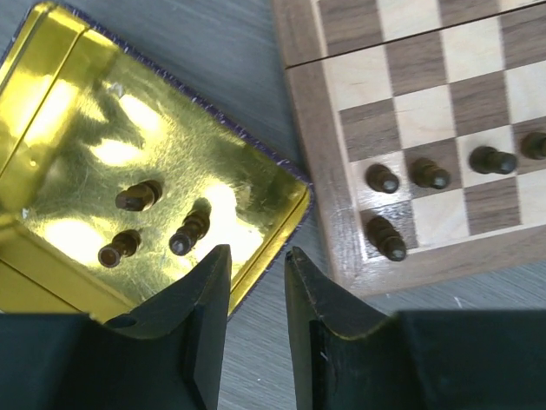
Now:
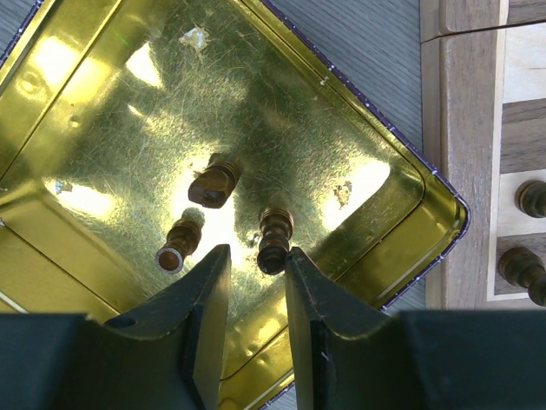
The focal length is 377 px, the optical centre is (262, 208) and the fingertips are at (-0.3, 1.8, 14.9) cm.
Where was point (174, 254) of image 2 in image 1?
[112, 252]
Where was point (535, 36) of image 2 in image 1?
[349, 62]
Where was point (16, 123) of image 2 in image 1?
out of view
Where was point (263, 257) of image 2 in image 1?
[172, 243]
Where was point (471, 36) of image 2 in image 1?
[305, 66]
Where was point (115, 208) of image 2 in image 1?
[69, 225]
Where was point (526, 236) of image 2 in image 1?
[381, 208]
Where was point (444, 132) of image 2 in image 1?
[301, 136]
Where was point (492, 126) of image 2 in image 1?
[334, 127]
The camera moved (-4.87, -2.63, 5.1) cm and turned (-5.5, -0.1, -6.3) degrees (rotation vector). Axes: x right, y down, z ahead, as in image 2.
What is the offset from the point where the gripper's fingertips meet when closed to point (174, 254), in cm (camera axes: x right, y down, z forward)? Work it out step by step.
In image 1: (112, 252)
Lens distortion: small
Without the rotation = (112, 252) rotated by (5.5, 0.1, 6.3) degrees = (112, 199)
Parallax in x = 112 - 174 = -62 px
Pixels from centre = 112 - 262 = -150 px
Depth = (focal length * move right - pixels from centre * move ahead) / parallax = (377 * (-4.87) - (-150) * 5.1) / (-62) = (-1835.99 - (-765)) / (-62) = -1070.99 / (-62) = 17.3 cm
Right of the camera = (x - centre x) * depth / focal length = (174 - 262) * 17.3 / 377 = -4.0 cm
Down from the camera = (y - centre y) * depth / focal length = (254 - 208) * 17.3 / 377 = 2.1 cm
Offset = (right, down, depth) - fingertips = (-4.0, 2.1, 17.3) - (-0.3, 1.8, 14.9) = (-3.7, 0.3, 2.4) cm
If I closed now, would that point be between the fingertips? no
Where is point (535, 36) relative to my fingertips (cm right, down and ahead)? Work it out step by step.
In image 1: (349, 62)
Lens distortion: small
Without the rotation = (349, 62) rotated by (5.5, 0.1, 6.3) degrees = (372, 30)
Parallax in x = 372 - 535 = -163 px
Pixels from centre = 372 - 262 = 110 px
Depth = (focal length * move right - pixels from centre * move ahead) / parallax = (377 * (-4.87) - 110 * 5.1) / (-163) = (-1835.99 - 561) / (-163) = -2396.99 / (-163) = 14.7 cm
Right of the camera ~ 10.8 cm
Down from the camera ~ -6.8 cm
Offset = (right, down, depth) - fingertips = (10.8, -6.8, 14.7) - (-0.3, 1.8, 14.9) = (11.1, -8.6, -0.2) cm
If I closed now, would that point be between the fingertips? no
